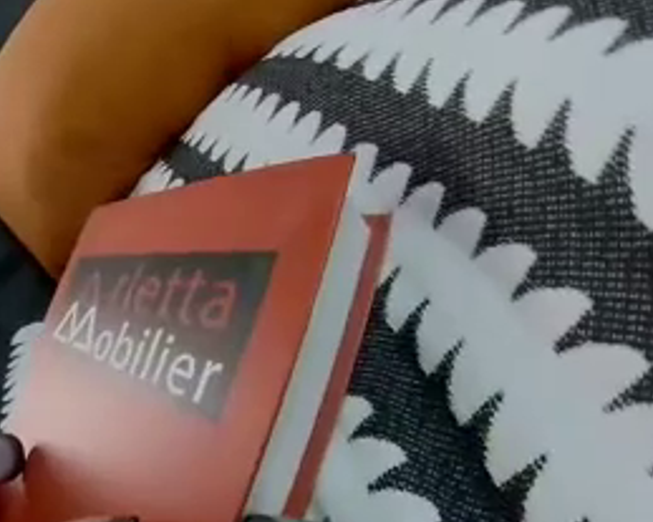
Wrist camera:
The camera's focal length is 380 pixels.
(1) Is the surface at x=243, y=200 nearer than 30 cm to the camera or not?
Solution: yes
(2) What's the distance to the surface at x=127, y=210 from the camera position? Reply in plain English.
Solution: The surface at x=127, y=210 appears at a camera distance of 16.0 cm.
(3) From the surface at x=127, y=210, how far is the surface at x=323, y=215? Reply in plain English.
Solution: The real-world distance between the surface at x=127, y=210 and the surface at x=323, y=215 is approximately 9.6 cm.
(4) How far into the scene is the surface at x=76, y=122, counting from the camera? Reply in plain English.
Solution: The distance between the camera and the surface at x=76, y=122 comes out to 22.5 cm.
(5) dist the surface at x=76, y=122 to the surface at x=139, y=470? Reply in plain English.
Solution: The 3D distance between the surface at x=76, y=122 and the surface at x=139, y=470 comes to 23.8 cm.
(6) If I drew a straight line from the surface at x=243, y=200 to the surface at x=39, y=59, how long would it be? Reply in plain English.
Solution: A string stretched from the surface at x=243, y=200 to the surface at x=39, y=59 would measure 22.3 cm.
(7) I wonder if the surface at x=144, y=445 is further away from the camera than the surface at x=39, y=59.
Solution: no
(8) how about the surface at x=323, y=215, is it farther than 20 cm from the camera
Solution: no
